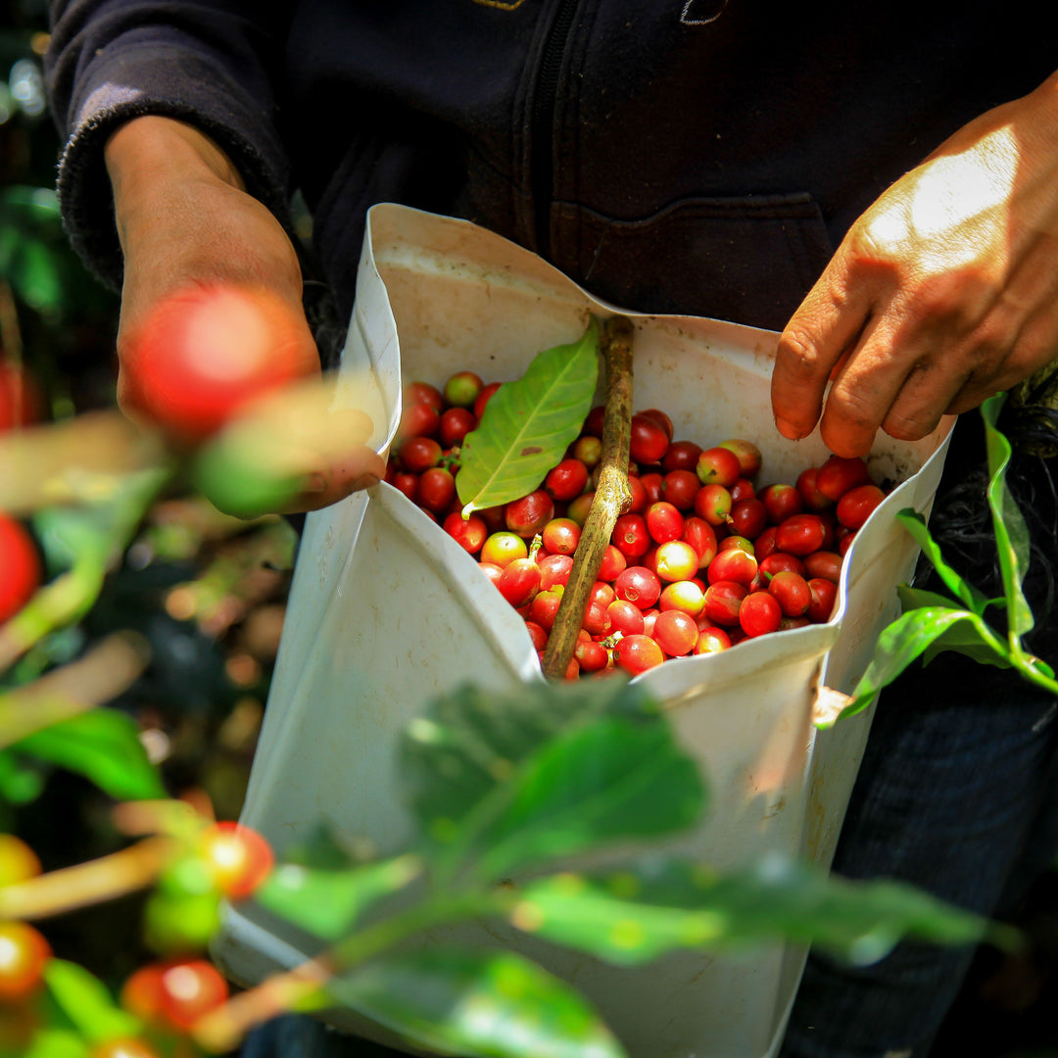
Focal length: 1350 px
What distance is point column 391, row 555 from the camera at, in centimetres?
Somewhere near 56.8 cm.

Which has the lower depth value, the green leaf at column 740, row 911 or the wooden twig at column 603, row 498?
Pretty sure it's the green leaf.

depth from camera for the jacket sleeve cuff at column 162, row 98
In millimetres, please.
Maybe 653 mm.

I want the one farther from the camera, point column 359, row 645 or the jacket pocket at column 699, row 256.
The jacket pocket at column 699, row 256 is deeper.

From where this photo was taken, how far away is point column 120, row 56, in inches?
26.7 in, roughly.

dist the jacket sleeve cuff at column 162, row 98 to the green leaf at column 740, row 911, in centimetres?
~49.8 cm

